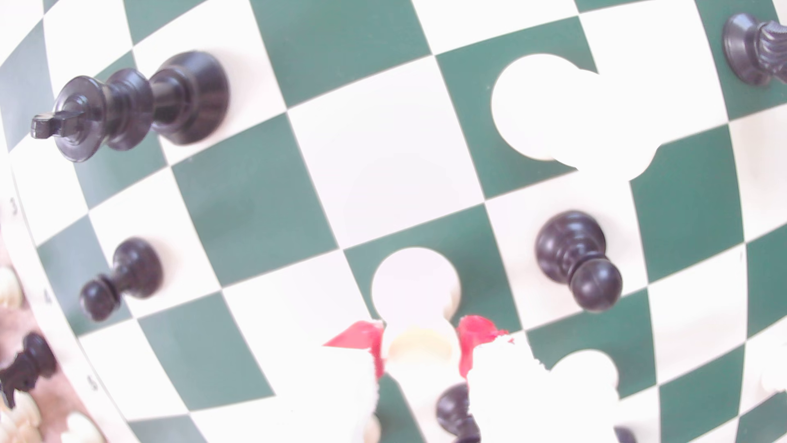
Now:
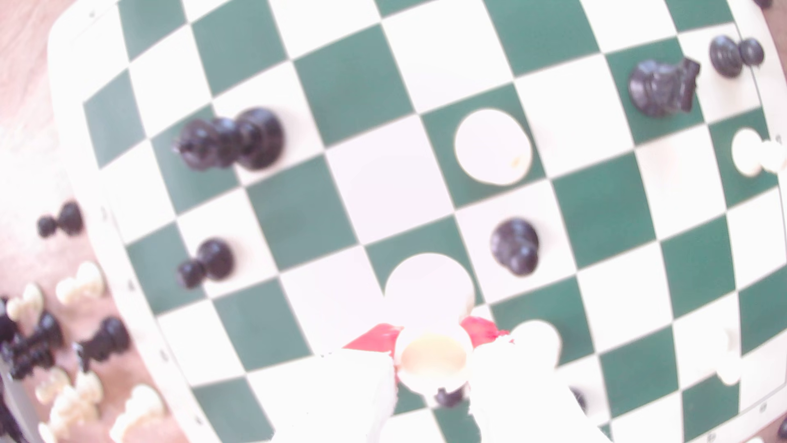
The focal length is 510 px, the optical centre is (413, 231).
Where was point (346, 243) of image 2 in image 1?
[319, 247]
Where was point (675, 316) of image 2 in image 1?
[749, 335]
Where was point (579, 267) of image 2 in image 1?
[652, 279]
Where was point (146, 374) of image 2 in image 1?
[78, 400]
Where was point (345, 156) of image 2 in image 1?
[318, 115]
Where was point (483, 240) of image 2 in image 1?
[525, 242]
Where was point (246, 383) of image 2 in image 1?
[191, 422]
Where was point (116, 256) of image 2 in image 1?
[29, 260]
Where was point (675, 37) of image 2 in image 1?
out of view
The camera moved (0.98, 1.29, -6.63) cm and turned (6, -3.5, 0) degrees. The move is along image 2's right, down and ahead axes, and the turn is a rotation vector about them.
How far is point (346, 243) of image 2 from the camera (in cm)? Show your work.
Same point in image 1: (319, 247)
Lens distortion: small
Without the rotation = (319, 247) rotated by (-6, 3.5, 0) degrees = (350, 300)
Parallax in y = 300 − 243 = 57 px
Pixels from centre = 300 − 231 = 69 px
Depth = (focal length × move down − pixels from centre × move ahead) ÷ parallax = (510 × 1.29 − 69 × (-6.63)) ÷ 57 = (657.9 − (-457.47)) ÷ 57 = 1115.37 ÷ 57 = 19.6 cm
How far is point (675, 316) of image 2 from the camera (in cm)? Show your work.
Same point in image 1: (749, 335)
Lens distortion: too large to triangulate
Depth by eye ≈ 18.7 cm
